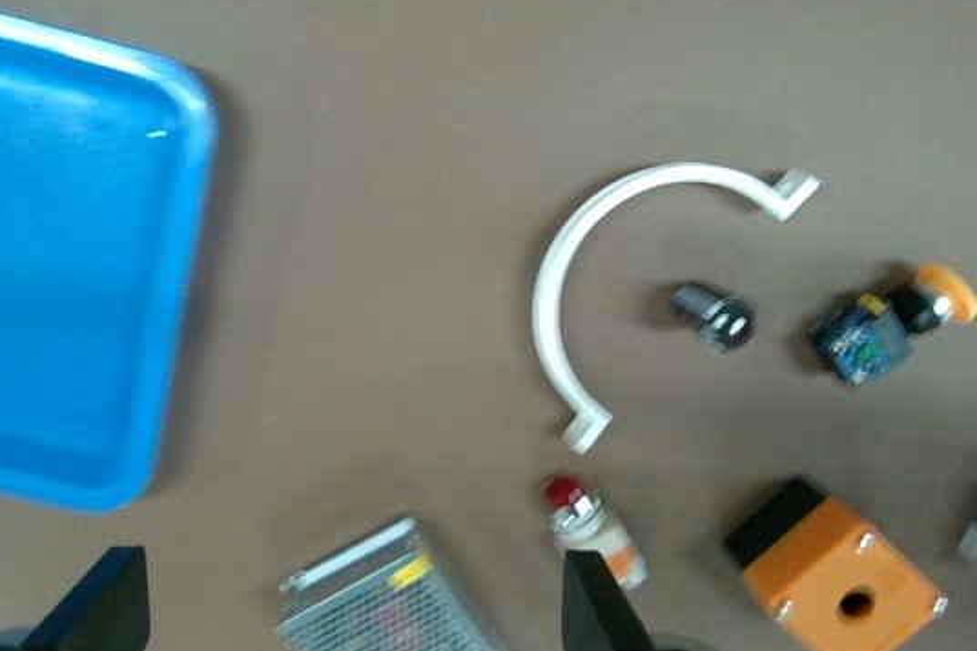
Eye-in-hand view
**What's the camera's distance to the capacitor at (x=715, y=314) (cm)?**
37.4 cm

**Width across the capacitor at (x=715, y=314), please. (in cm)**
2.5 cm

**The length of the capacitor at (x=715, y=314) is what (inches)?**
1.9 in

